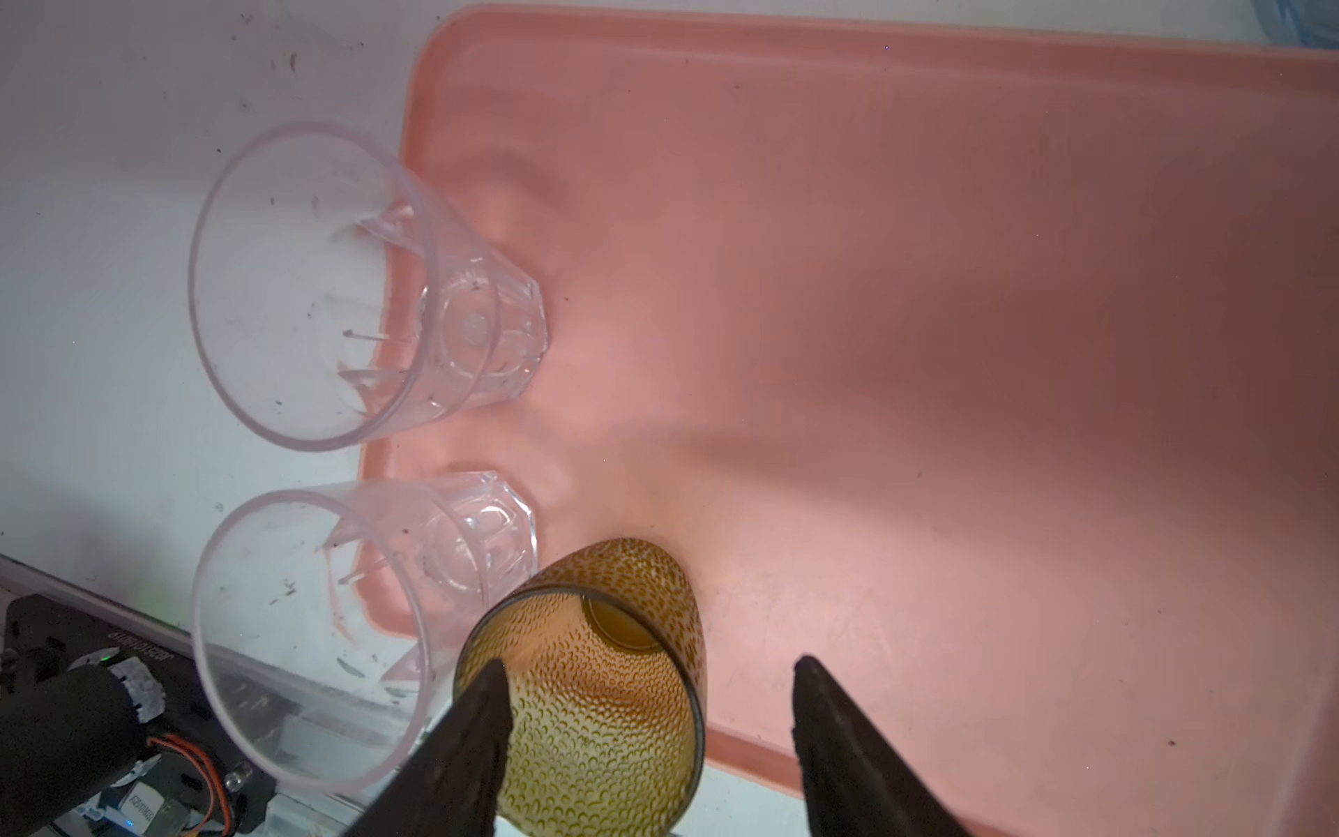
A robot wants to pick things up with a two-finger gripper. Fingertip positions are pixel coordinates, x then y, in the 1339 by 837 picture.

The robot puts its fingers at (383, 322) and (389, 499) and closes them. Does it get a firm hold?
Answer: No

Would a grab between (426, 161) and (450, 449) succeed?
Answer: Yes

